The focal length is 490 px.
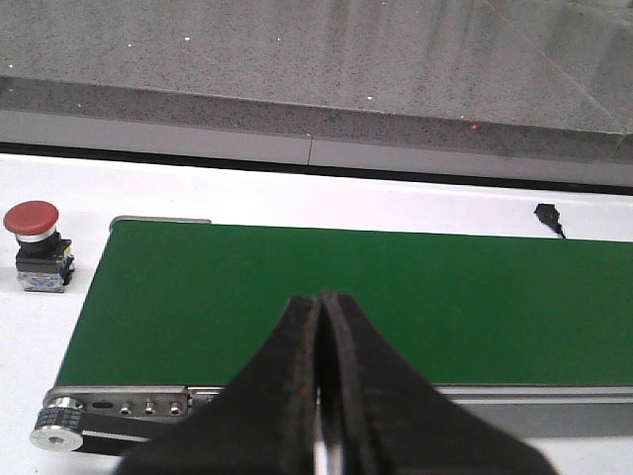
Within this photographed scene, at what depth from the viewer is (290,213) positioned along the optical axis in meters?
0.552

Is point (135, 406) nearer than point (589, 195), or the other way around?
point (135, 406)

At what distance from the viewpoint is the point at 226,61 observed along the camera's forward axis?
0.610 m

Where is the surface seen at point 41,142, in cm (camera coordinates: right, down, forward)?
(-32.1, -8.8, 57.2)

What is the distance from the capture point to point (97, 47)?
590mm

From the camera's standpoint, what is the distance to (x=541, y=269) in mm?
423

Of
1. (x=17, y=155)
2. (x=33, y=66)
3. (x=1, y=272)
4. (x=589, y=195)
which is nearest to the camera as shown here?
(x=1, y=272)

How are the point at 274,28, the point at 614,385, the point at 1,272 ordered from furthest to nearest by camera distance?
the point at 274,28, the point at 1,272, the point at 614,385

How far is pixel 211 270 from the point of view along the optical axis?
1.227 ft

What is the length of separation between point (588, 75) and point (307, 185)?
48.3 cm

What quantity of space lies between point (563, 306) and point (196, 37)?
54.6cm

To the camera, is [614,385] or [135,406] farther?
[614,385]

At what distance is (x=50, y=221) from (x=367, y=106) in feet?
1.146

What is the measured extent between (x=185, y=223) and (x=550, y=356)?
299 millimetres

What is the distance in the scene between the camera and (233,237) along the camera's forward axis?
40.6 cm

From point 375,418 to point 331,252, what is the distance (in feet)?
1.131

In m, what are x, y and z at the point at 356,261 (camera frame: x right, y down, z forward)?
(0.032, 0.037, 0.403)

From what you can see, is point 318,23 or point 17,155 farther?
point 318,23

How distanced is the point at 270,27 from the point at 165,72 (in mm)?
228

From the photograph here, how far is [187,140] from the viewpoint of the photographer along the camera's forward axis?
1.901 ft

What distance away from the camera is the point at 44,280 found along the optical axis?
1.361 ft

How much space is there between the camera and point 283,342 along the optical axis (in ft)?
0.285

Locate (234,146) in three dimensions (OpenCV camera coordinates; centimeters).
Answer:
(-10.0, -8.6, 59.2)
